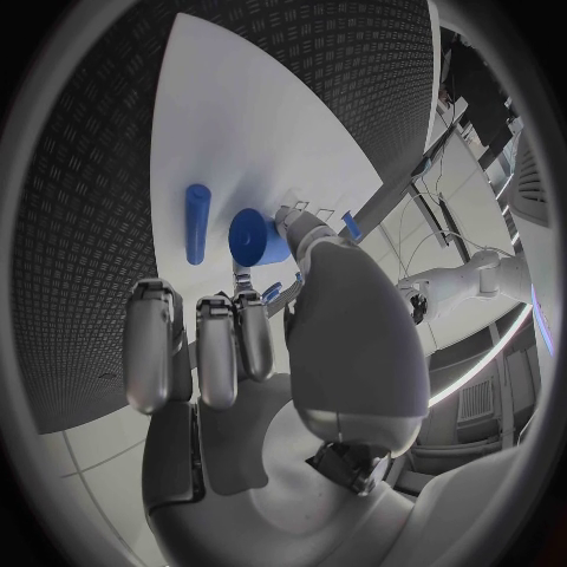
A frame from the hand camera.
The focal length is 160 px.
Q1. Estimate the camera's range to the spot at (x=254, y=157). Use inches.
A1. Around 3.5 inches.

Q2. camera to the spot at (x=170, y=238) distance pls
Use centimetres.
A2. 9.2 centimetres, roughly.

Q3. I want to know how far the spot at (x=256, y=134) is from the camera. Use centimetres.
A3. About 7.6 centimetres.

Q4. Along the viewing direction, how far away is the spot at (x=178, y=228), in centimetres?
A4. Its depth is about 9.2 centimetres.

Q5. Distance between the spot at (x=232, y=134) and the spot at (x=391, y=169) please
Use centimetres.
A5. 35.7 centimetres

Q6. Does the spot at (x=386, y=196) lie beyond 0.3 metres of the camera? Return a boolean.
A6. True

